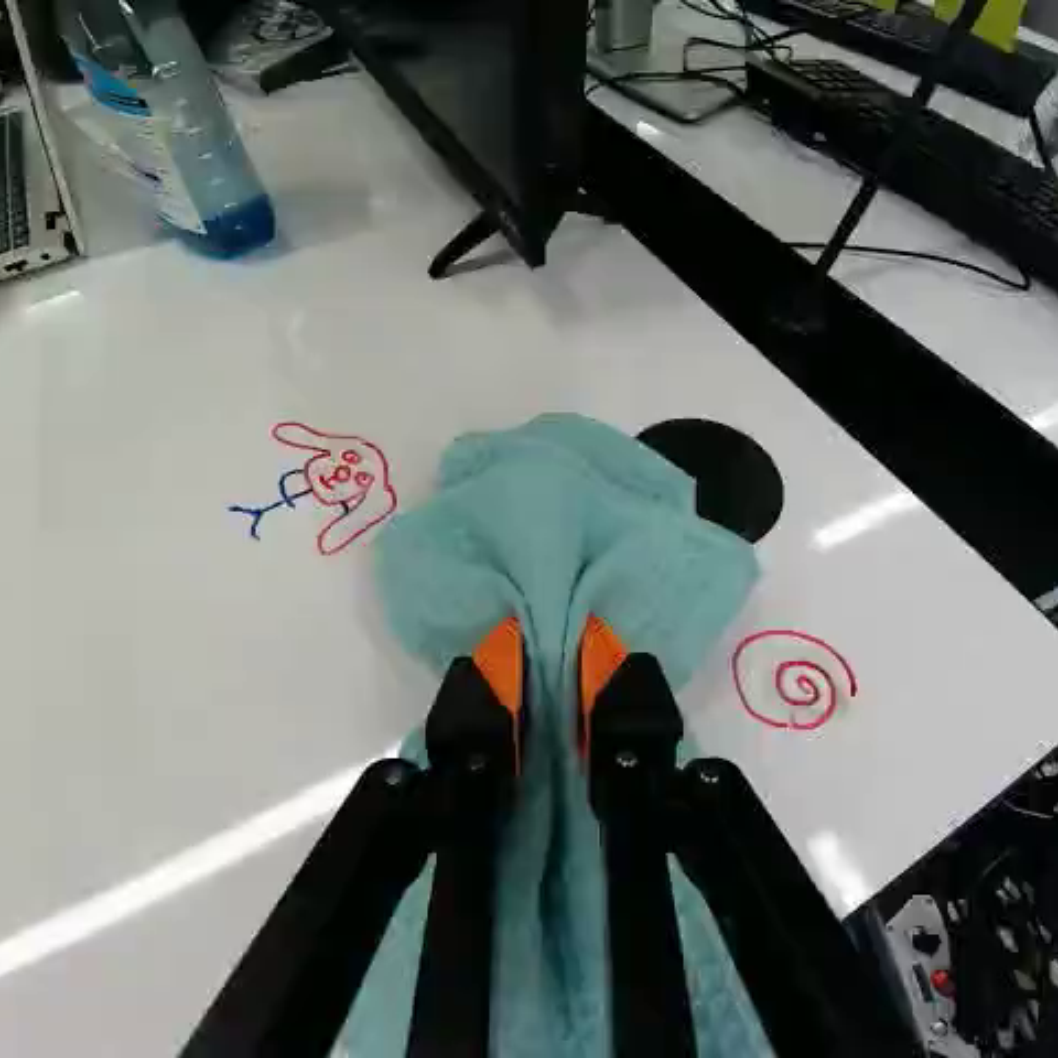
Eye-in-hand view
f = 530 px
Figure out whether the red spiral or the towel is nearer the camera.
The towel

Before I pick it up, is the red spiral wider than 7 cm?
No

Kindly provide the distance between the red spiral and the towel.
13.4 cm

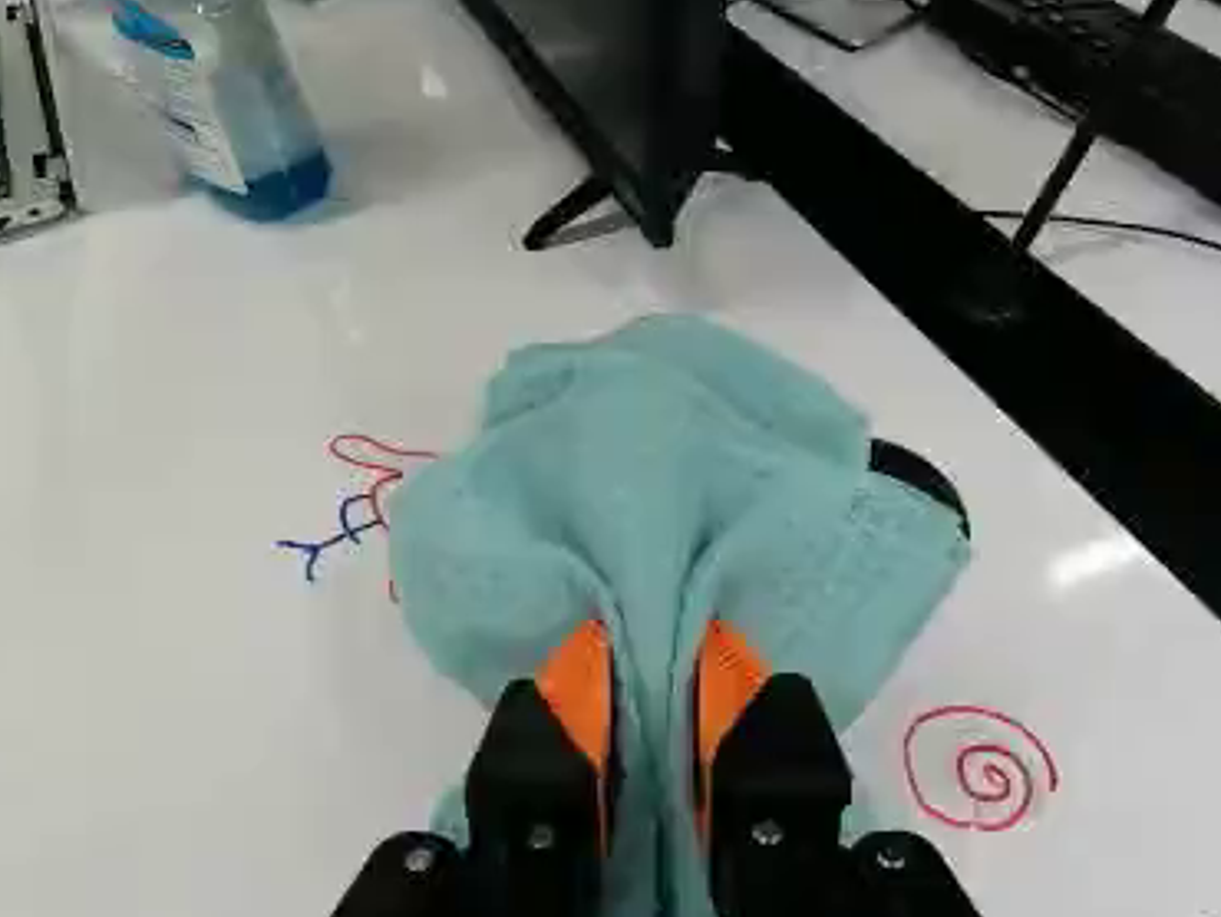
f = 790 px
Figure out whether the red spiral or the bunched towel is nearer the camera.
The bunched towel

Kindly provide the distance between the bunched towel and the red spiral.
17.7 cm

